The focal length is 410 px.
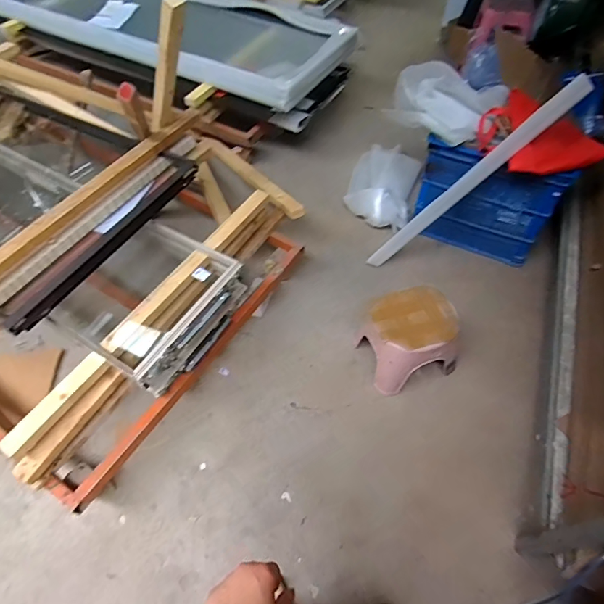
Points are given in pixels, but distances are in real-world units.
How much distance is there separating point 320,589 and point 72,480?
822 mm

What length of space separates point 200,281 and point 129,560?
89.9cm

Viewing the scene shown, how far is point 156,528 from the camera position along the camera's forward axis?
1.31 metres

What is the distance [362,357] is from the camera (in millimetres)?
1662

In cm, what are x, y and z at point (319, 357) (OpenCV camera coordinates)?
(7.2, 23.0, 170.8)

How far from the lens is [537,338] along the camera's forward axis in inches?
60.92

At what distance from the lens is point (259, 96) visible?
1963mm

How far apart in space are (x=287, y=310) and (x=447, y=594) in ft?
3.55

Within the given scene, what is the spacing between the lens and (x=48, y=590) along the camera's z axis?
122.6 cm

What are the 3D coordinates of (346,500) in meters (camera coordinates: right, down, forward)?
(0.143, 0.644, 1.324)

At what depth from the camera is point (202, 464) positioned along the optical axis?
4.601 ft

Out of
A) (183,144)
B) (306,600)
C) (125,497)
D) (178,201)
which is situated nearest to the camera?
(306,600)

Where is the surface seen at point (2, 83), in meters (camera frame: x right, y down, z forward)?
(-1.309, -0.956, 1.782)

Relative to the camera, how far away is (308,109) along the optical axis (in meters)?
2.13

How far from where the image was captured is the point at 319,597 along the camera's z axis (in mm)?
1204

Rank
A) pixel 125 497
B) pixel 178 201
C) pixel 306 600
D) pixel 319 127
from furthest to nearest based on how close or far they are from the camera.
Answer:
pixel 319 127, pixel 178 201, pixel 125 497, pixel 306 600

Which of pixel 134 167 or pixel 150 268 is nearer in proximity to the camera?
pixel 134 167

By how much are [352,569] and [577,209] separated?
1649 mm

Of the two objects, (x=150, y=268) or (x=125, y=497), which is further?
(x=150, y=268)

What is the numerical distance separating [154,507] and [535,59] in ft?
7.06

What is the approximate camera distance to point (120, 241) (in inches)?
54.06

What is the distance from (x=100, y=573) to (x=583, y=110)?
245.0cm

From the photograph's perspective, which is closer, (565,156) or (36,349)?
(565,156)
